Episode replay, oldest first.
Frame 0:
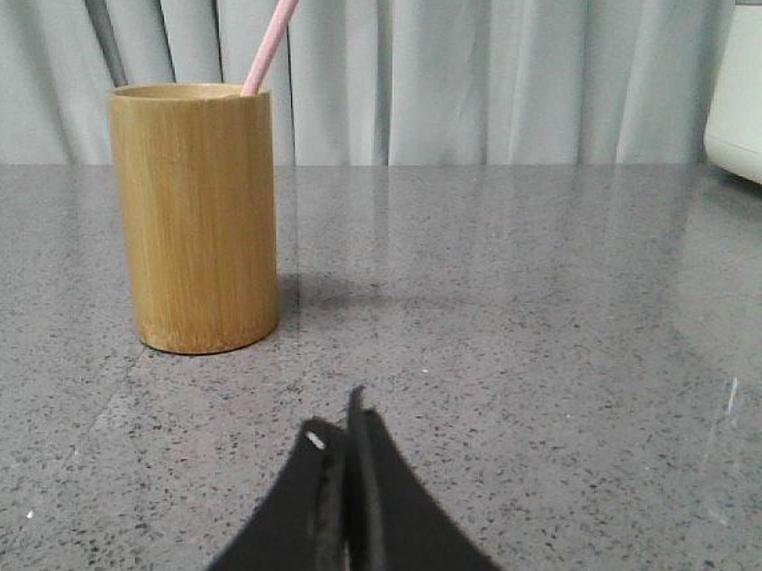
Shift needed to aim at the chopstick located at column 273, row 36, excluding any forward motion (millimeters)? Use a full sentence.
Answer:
To center the chopstick located at column 273, row 36 on the tool axis, the gripper moves 31mm left and 72mm up.
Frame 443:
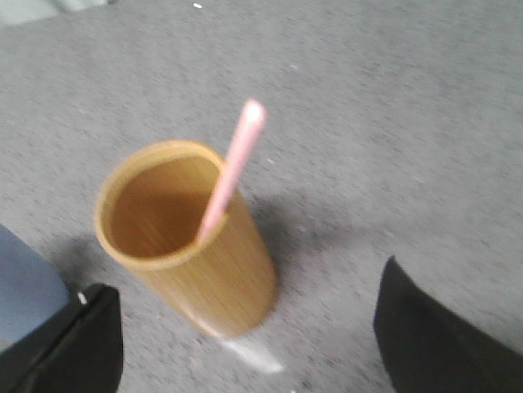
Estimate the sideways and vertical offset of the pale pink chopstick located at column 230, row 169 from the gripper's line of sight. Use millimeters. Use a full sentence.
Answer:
The in-plane displacement between the gripper axis and the pale pink chopstick located at column 230, row 169 amounts to 7mm left and 10mm up.
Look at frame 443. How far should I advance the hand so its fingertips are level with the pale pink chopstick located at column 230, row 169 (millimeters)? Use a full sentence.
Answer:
Along the tool axis, the pale pink chopstick located at column 230, row 169 sits beyond the tool tip by 89mm.
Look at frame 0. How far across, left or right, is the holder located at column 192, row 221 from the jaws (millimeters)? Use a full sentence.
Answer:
Lining my fingers up with the holder located at column 192, row 221 takes a sideways move of 71mm left.
